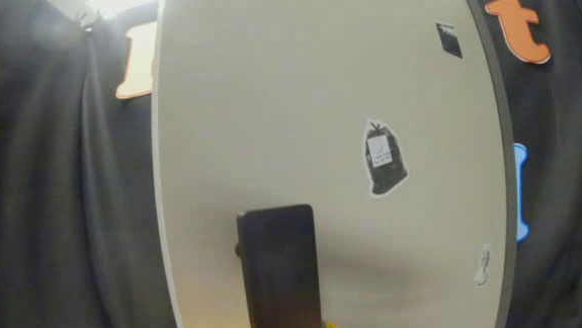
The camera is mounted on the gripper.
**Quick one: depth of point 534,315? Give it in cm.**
Approx. 65.9 cm

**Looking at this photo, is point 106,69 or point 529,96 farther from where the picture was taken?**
Point 106,69

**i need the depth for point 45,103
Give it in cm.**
Approx. 67.0 cm

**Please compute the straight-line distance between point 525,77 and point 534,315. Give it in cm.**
Approx. 75.5 cm

